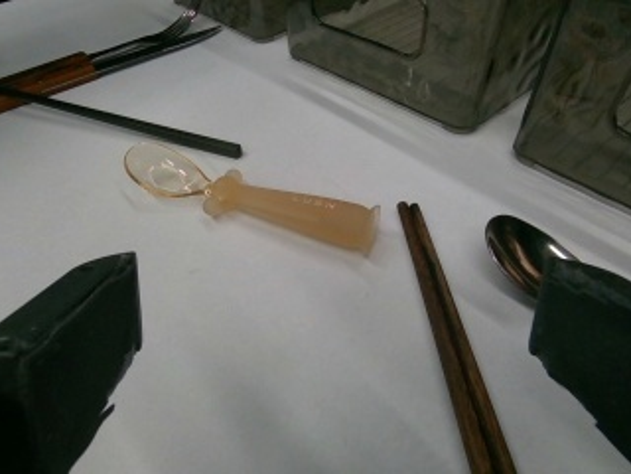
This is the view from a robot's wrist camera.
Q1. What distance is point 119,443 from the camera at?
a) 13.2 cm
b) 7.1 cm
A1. a

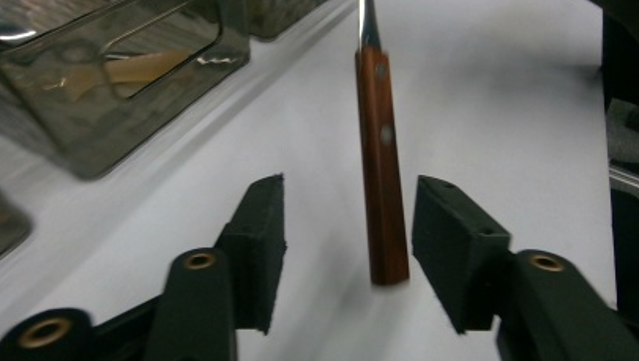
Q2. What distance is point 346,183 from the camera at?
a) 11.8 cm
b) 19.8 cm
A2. b

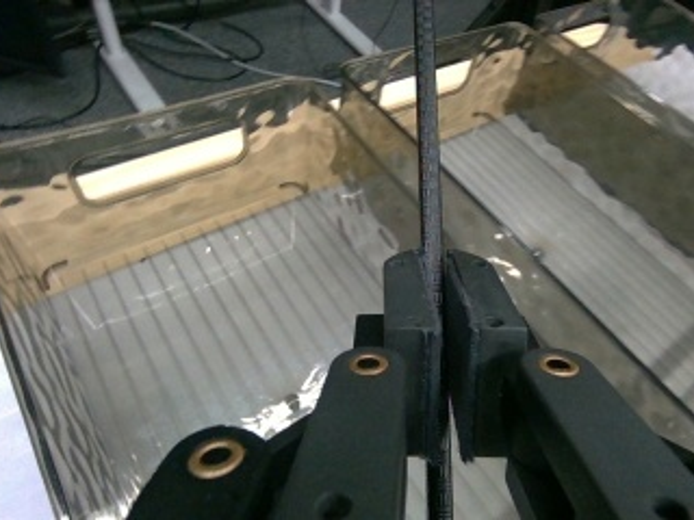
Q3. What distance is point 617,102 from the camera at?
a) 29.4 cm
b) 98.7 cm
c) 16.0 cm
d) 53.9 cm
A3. a

